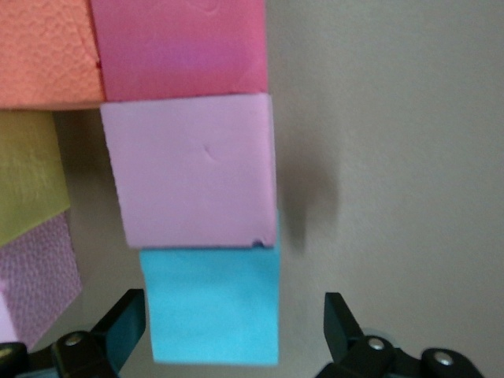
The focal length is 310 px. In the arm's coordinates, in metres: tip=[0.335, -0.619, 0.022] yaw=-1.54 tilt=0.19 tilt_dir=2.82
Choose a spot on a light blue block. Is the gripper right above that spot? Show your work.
Light blue block: pixel (213, 307)
Where the gripper would land: (235, 307)
Error right in the picture: about -0.006 m
Error up in the picture: about 0.018 m
Picture right, in the arm's axes = (cos(yaw), sin(yaw)) = (cos(-1.54), sin(-1.54)) = (0.031, -1.000)
Picture up, in the arm's axes = (-sin(yaw), cos(yaw)) = (1.000, 0.031)
Move = error right * picture right + error up * picture up = -0.006 * (0.031, -1.000) + 0.018 * (1.000, 0.031) = (0.018, 0.007) m
Goal = tip + move = (0.335, -0.619) + (0.018, 0.007) = (0.353, -0.612) m
Length of the move = sqrt(0.018^2 + 0.007^2) = 0.019 m
Lined up (within 0.02 m)? 0.019 < 0.02, so yes
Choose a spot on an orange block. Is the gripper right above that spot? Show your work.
Orange block: pixel (47, 51)
Where the gripper would land: (235, 307)
Error right in the picture: about -0.058 m
Error up in the picture: about 0.125 m
Picture right, in the arm's axes = (cos(yaw), sin(yaw)) = (cos(-1.54), sin(-1.54)) = (0.031, -1.000)
Picture up, in the arm's axes = (-sin(yaw), cos(yaw)) = (1.000, 0.031)
Move = error right * picture right + error up * picture up = -0.058 * (0.031, -1.000) + 0.125 * (1.000, 0.031) = (0.123, 0.062) m
Goal = tip + move = (0.335, -0.619) + (0.123, 0.062) = (0.458, -0.557) m
Length of the move = sqrt(0.123^2 + 0.062^2) = 0.138 m
Lined up (within 0.02 m)? 0.138 >= 0.02, so no
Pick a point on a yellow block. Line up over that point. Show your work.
Yellow block: pixel (28, 173)
Where the gripper would land: (235, 307)
Error right in the picture: about -0.104 m
Error up in the picture: about 0.074 m
Picture right, in the arm's axes = (cos(yaw), sin(yaw)) = (cos(-1.54), sin(-1.54)) = (0.031, -1.000)
Picture up, in the arm's axes = (-sin(yaw), cos(yaw)) = (1.000, 0.031)
Move = error right * picture right + error up * picture up = -0.104 * (0.031, -1.000) + 0.074 * (1.000, 0.031) = (0.071, 0.106) m
Goal = tip + move = (0.335, -0.619) + (0.071, 0.106) = (0.406, -0.513) m
Length of the move = sqrt(0.071^2 + 0.106^2) = 0.128 m
Lined up before the move (within 0.02 m)? 0.128 >= 0.02, so no
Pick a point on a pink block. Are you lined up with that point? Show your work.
Pink block: pixel (193, 177)
Where the gripper would land: (235, 307)
Error right in the picture: about -0.010 m
Error up in the picture: about 0.078 m
Picture right, in the arm's axes = (cos(yaw), sin(yaw)) = (cos(-1.54), sin(-1.54)) = (0.031, -1.000)
Picture up, in the arm's axes = (-sin(yaw), cos(yaw)) = (1.000, 0.031)
Move = error right * picture right + error up * picture up = -0.010 * (0.031, -1.000) + 0.078 * (1.000, 0.031) = (0.078, 0.012) m
Goal = tip + move = (0.335, -0.619) + (0.078, 0.012) = (0.413, -0.607) m
Length of the move = sqrt(0.078^2 + 0.012^2) = 0.079 m
Lined up (within 0.02 m)? 0.079 >= 0.02, so no
